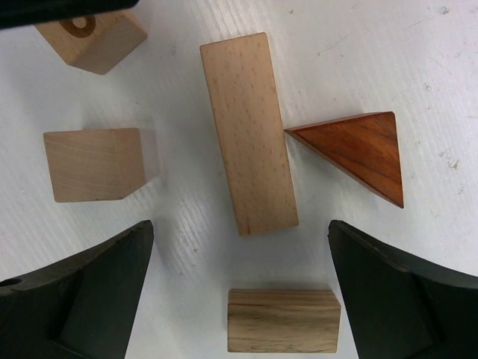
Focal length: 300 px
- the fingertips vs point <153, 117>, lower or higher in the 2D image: lower
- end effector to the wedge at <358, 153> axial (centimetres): 0.6
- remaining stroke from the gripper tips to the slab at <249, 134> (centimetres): 2.1
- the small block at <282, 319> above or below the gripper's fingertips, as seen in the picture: below
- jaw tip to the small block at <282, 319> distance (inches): 2.3
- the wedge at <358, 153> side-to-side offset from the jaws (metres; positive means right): 0.049
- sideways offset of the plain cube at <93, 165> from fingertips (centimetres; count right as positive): -6.2
